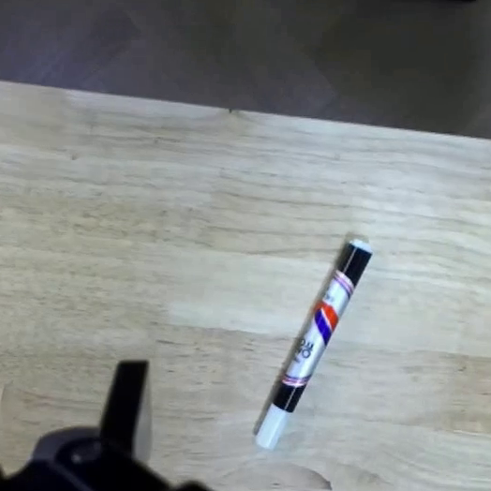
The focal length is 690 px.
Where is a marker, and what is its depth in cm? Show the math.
Position in the image: (316, 340)
Opposite edges: (260, 446), (363, 240)
Size in pixels = sqrt((363 - 260)^2 + (446 - 240)^2) = 230 px
True size: about 14.5 cm
Distance = focal length * true size / size in pixels = 690 * 14.5 / 230 = 43.5 cm
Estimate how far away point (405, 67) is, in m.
1.09
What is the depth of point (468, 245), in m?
0.44
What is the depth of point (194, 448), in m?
0.46
